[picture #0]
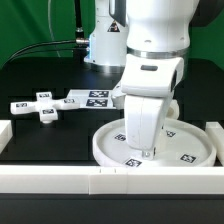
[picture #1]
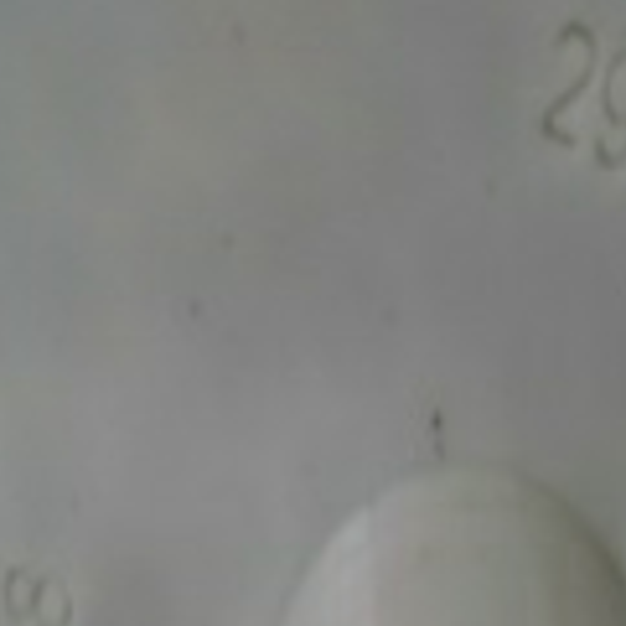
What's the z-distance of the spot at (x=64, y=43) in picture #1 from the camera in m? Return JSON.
{"value_m": 0.072}

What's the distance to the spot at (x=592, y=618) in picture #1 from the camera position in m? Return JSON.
{"value_m": 0.068}

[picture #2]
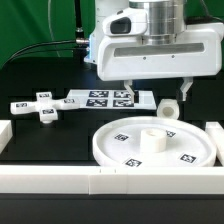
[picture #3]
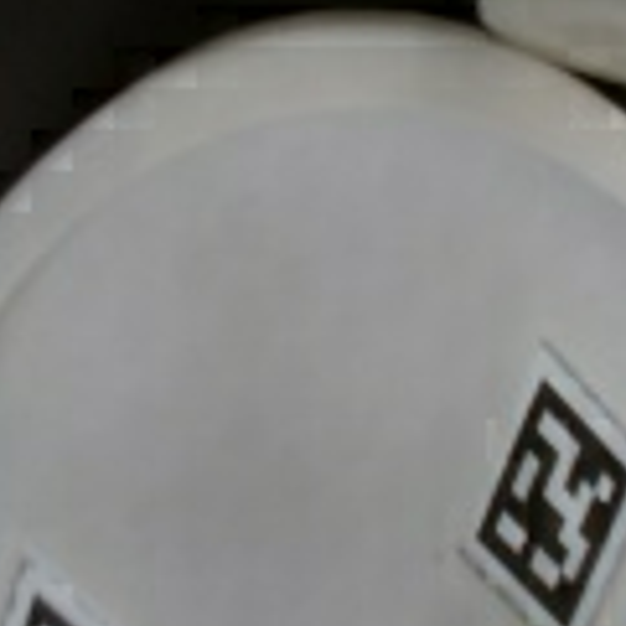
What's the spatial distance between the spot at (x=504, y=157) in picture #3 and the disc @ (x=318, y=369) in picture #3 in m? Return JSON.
{"value_m": 0.036}

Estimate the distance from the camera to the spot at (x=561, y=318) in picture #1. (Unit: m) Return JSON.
{"value_m": 0.074}

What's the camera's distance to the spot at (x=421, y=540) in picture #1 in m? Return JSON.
{"value_m": 0.073}

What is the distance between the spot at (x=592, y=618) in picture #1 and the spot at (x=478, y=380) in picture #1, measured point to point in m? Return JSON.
{"value_m": 0.016}

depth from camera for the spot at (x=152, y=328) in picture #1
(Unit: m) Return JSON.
{"value_m": 0.076}

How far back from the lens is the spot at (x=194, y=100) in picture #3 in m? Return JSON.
{"value_m": 0.119}

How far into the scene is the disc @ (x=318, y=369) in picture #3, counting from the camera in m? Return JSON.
{"value_m": 0.136}

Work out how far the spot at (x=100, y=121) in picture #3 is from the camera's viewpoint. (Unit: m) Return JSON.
{"value_m": 0.121}

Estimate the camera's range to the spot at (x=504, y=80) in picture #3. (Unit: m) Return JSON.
{"value_m": 0.115}

